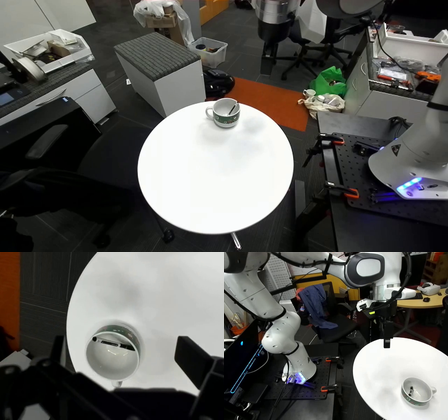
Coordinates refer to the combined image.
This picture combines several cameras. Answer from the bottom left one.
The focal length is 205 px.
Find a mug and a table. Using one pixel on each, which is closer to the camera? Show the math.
Mug: pixel (113, 360), depth ≈ 50.8 cm
Table: pixel (169, 288), depth ≈ 43.9 cm
Depths: 43.9 < 50.8
Answer: table
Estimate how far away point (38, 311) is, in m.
1.418
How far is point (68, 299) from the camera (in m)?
1.314
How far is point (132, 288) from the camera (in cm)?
46.6
